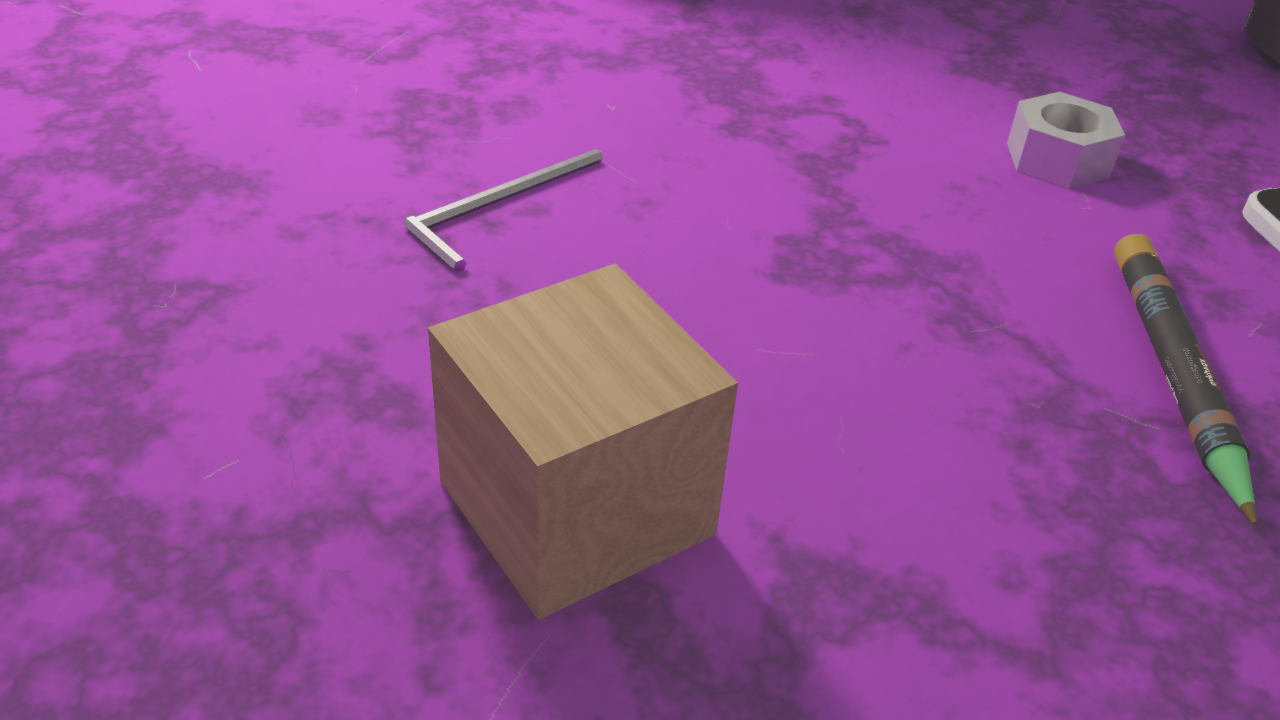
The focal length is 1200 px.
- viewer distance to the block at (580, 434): 23.5 cm
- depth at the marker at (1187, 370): 31.9 cm
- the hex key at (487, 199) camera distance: 37.7 cm
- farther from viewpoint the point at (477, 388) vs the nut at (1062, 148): the nut at (1062, 148)
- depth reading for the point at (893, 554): 27.9 cm
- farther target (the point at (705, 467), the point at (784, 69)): the point at (784, 69)
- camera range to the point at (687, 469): 25.8 cm
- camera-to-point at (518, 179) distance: 38.4 cm
